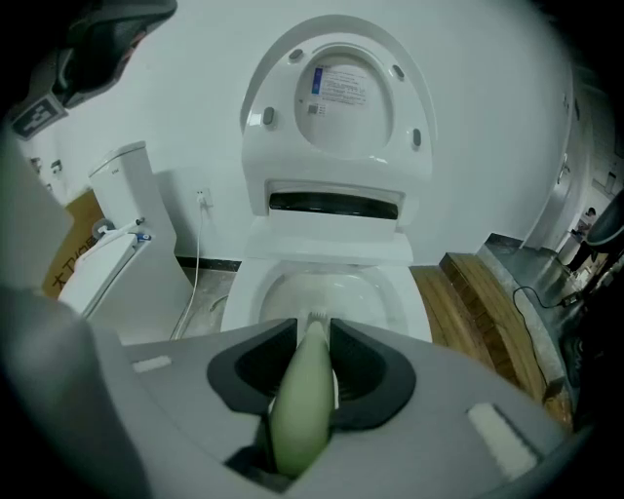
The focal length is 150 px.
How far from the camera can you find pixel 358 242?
329mm

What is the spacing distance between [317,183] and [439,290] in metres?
0.821

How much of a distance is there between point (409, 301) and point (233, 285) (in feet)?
1.160

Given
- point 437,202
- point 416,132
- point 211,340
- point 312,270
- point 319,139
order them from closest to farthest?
point 211,340, point 416,132, point 319,139, point 312,270, point 437,202

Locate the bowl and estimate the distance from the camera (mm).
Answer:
[365,291], 391 mm

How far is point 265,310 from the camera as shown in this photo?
31.5 cm

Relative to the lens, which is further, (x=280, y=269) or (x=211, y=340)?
(x=280, y=269)

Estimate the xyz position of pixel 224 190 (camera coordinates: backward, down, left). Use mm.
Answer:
(-475, -209, 334)

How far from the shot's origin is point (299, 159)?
0.245m

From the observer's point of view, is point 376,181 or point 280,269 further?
point 280,269

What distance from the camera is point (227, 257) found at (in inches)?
27.24

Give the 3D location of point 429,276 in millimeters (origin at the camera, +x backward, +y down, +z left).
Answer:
(-698, 167, -650)

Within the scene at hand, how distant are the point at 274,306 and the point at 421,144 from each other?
505mm

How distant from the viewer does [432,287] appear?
64.3cm

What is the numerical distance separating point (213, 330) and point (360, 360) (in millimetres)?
697

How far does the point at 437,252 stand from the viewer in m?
0.706

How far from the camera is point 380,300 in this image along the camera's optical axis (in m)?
0.340

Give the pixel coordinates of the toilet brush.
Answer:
(303, 399)

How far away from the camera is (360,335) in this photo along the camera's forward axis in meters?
0.076
